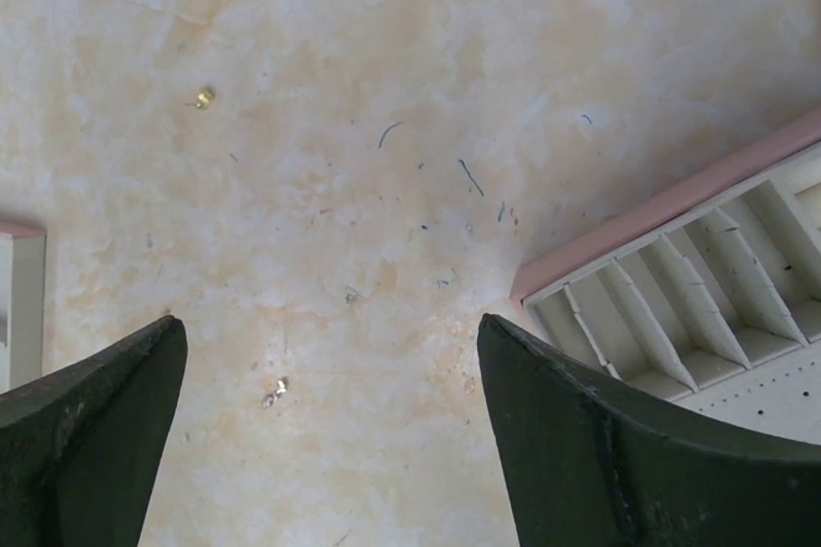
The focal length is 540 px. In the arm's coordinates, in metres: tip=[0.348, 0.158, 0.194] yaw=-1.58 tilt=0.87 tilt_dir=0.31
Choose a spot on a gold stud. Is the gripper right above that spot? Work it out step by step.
Gold stud: at (204, 97)
Spot straight below the gripper: (442, 271)
Gap right in the picture ≈ -0.156 m
Gap up in the picture ≈ 0.110 m
Picture right, in the arm's axes = (cos(yaw), sin(yaw)) = (cos(-1.58), sin(-1.58)) = (-0.009, -1.000)
Picture up, in the arm's axes = (-sin(yaw), cos(yaw)) = (1.000, -0.009)
Move = gap right × picture right + gap up × picture up = -0.156 × (-0.009, -1.000) + 0.110 × (1.000, -0.009) = (0.111, 0.155) m
New position = tip + move = (0.348, 0.158) + (0.111, 0.155) = (0.459, 0.313) m
Length of the move = √(0.111² + 0.155²) = 0.191 m
Lined up (within 0.02 m)? 0.191 ≥ 0.02, so no
